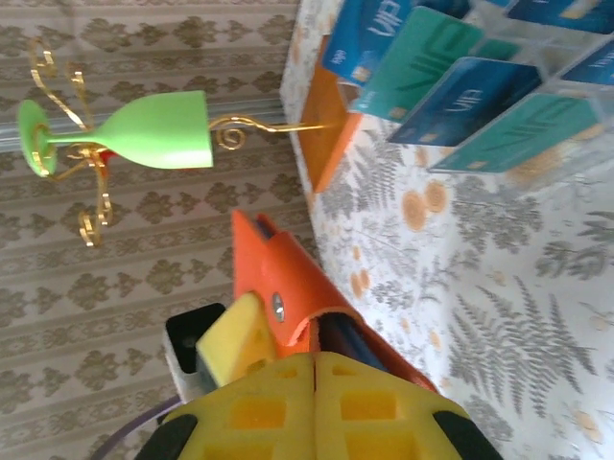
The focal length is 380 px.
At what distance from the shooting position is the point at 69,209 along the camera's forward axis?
2.340 feet

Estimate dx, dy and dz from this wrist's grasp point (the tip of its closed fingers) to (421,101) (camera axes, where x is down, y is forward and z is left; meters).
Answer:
(-0.104, 0.105, -0.058)

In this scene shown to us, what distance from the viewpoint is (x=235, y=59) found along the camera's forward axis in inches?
27.18

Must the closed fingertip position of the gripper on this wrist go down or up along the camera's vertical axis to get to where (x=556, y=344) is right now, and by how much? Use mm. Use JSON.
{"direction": "down", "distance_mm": 38}

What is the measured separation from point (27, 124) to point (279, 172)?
52.1 cm

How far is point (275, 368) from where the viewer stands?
0.266 feet

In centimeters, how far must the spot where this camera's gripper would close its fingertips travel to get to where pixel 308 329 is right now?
1.5

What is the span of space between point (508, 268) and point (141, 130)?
35.2cm

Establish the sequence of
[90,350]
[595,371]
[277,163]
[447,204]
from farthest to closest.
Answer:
[277,163], [90,350], [447,204], [595,371]

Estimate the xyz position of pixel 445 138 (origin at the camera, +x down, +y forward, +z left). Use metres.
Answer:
(-0.059, 0.242, -0.088)

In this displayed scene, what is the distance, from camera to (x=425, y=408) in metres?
0.064

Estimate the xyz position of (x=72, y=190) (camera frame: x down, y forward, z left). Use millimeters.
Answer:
(-77, 723, 462)

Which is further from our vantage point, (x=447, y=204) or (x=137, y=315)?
(x=137, y=315)

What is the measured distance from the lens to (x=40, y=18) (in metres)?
0.518

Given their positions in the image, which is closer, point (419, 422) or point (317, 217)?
point (419, 422)

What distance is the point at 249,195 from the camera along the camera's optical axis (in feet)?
2.622

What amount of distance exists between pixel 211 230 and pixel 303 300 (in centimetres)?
68.3

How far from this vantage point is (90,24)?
1.788 ft

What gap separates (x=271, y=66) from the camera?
72.8cm

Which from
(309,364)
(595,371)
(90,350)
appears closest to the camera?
(309,364)

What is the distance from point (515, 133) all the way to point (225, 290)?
632 millimetres

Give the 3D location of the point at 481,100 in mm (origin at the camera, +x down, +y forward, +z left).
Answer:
(-69, 199, -92)

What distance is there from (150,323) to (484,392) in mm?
585

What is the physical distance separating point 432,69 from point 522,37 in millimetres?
44

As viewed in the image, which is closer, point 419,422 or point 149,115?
point 419,422

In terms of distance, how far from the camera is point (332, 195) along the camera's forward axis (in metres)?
0.588

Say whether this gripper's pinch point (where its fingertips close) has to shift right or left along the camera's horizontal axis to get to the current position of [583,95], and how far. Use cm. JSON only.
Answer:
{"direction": "right", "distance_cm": 11.8}
